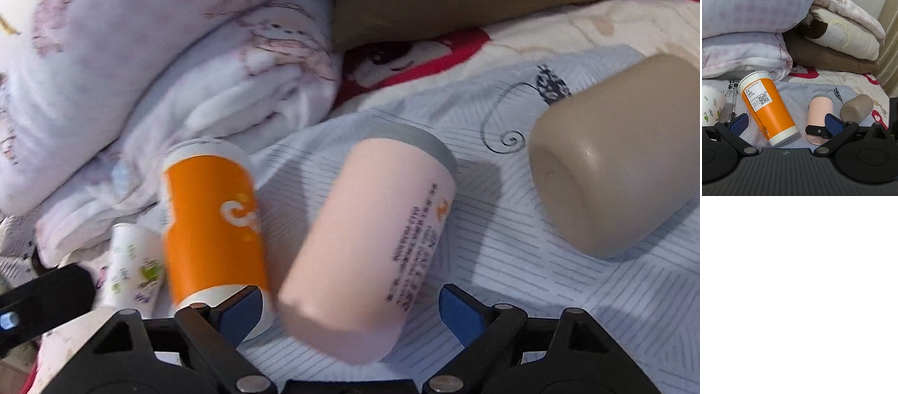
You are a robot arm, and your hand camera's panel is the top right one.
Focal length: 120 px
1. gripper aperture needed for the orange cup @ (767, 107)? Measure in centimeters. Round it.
6 centimeters
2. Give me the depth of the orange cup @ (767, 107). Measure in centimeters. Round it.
21 centimeters
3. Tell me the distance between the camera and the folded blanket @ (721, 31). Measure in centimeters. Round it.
23 centimeters
